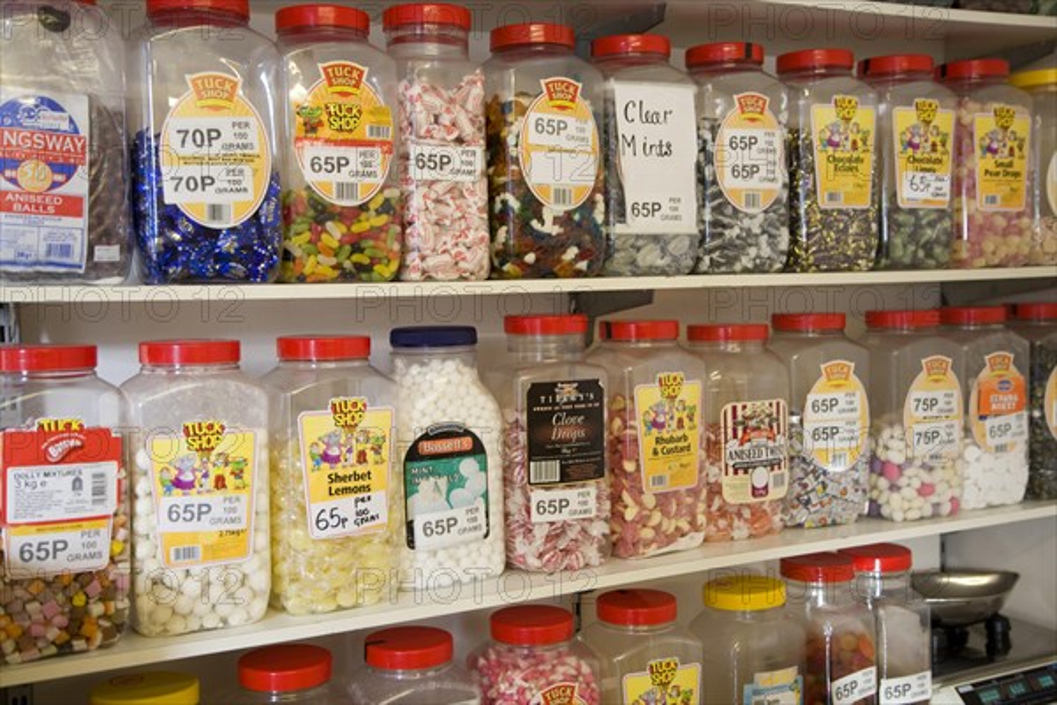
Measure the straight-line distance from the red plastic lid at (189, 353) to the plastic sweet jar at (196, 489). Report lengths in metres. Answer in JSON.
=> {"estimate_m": 0.13}
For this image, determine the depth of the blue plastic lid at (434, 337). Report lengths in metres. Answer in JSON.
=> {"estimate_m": 1.63}
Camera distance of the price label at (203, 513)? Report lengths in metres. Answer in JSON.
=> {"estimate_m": 1.50}
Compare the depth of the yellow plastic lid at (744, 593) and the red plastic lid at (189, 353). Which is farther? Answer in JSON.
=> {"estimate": "yellow plastic lid"}
